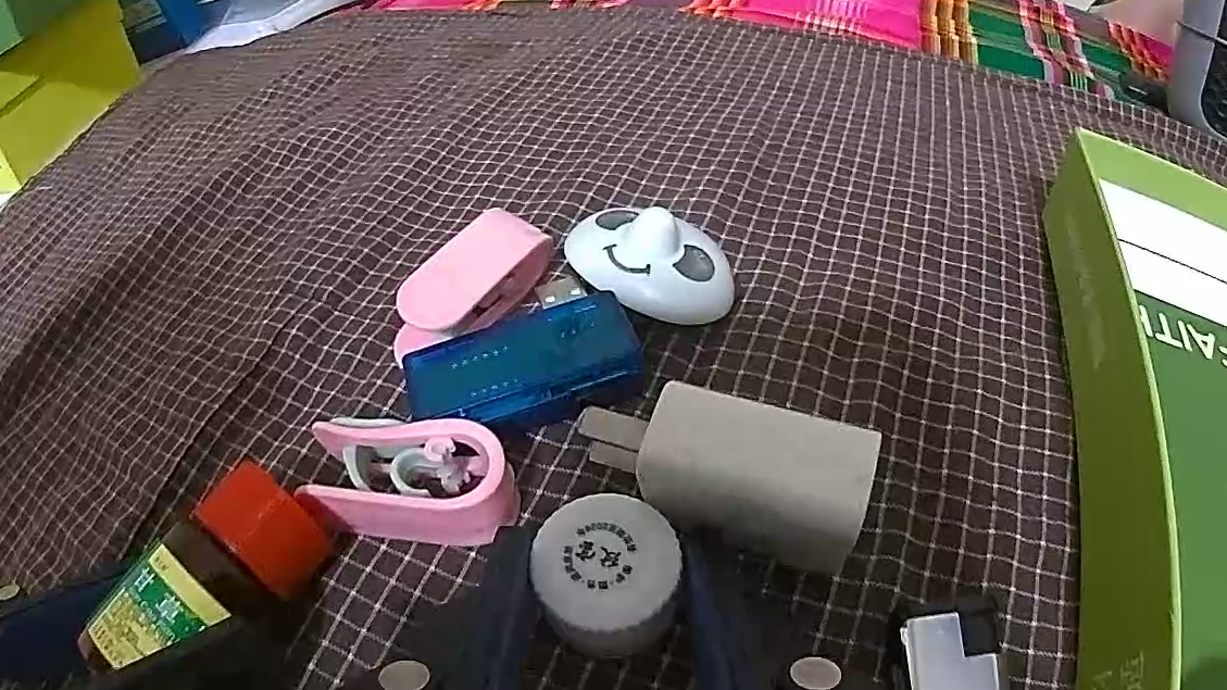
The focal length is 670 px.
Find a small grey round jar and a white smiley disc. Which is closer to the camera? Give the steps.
Small grey round jar: at (605, 576), depth ≈ 10.9 cm
White smiley disc: at (649, 266), depth ≈ 15.4 cm
Comparison: 10.9 < 15.4
Answer: small grey round jar
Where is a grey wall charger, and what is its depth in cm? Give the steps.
Position in the image: (758, 473)
Endpoints: (707, 529), (740, 398)
Apparent size = √((740 − 707)² + (529 − 398)²) = 135 px
Actual size ≈ 2.3 cm
Distance from the camera = focal length × actual size / apparent size = 670 × 2.3 / 135 = 11.4 cm
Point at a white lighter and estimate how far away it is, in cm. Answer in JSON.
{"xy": [953, 657], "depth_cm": 9.8}
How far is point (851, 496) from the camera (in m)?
0.098
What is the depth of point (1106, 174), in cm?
15.3
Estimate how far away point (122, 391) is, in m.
0.173
